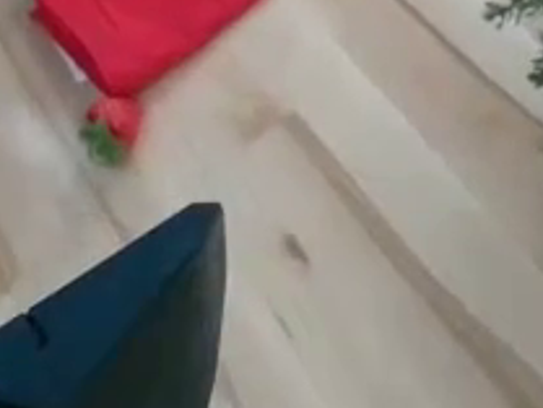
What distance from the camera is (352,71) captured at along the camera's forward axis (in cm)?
49.1

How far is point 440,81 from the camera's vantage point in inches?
18.66

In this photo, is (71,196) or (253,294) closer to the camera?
(253,294)

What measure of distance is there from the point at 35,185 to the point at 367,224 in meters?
0.203

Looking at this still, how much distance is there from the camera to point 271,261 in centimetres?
46.4

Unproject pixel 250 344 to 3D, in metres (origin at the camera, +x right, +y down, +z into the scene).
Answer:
(-0.009, 0.071, 0.452)

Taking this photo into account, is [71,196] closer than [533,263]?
No

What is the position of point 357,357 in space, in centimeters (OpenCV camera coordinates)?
(4.4, 7.6, 43.4)

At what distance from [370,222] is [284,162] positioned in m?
0.062

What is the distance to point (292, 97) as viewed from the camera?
49.6cm

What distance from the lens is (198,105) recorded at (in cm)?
51.1

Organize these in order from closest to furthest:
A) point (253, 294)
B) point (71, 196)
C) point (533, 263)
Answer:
point (533, 263) → point (253, 294) → point (71, 196)

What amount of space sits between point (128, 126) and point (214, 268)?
408 mm

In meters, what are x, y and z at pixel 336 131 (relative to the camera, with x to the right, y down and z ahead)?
(0.038, -0.042, 0.480)

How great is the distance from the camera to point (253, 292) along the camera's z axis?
461mm

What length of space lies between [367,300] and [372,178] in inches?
2.66

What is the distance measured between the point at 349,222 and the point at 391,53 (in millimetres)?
106

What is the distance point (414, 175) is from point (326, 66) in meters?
0.089

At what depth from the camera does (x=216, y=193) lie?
19.19 inches

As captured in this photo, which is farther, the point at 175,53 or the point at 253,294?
the point at 175,53

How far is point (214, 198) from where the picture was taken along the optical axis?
48.7 centimetres

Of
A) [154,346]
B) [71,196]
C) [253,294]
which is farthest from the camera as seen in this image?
[71,196]

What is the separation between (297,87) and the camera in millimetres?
497
